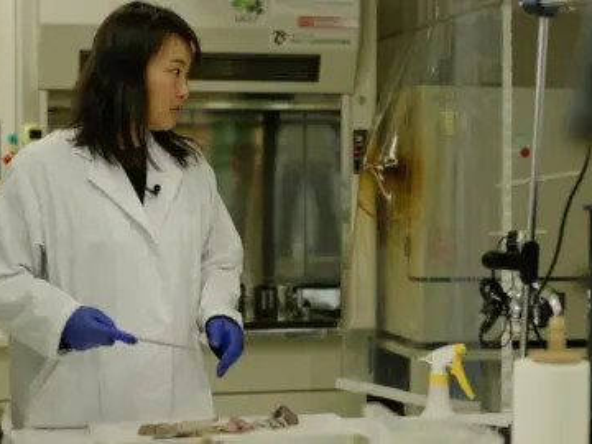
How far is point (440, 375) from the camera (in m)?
1.552
